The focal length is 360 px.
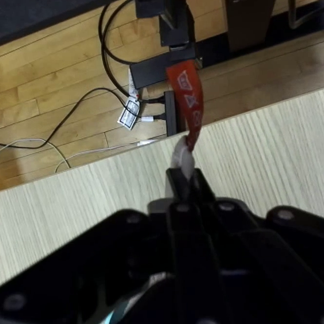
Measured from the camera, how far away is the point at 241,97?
3.183 ft

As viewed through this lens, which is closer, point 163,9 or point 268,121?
point 163,9

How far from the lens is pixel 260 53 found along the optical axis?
0.95m

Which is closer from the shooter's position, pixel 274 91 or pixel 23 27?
pixel 23 27

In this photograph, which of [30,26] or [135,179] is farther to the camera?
[135,179]

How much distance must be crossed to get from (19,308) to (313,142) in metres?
0.28

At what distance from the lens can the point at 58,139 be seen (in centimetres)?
113.0

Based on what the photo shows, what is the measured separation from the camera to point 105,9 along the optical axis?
1065 millimetres

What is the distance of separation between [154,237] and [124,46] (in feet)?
3.31

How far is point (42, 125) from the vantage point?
1.14 meters

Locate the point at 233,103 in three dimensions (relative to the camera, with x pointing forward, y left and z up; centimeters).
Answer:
(97.5, -18.5, 15.5)

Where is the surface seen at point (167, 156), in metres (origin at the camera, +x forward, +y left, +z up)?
(0.331, -0.004, 0.005)

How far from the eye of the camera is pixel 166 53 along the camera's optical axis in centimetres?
96.4

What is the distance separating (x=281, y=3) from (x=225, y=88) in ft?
0.79

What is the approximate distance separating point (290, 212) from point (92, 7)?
19.3 cm

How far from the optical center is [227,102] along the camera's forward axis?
0.98 meters

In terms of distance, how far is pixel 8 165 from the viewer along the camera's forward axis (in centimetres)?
117.6

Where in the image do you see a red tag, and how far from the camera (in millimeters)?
(187,95), 176 millimeters
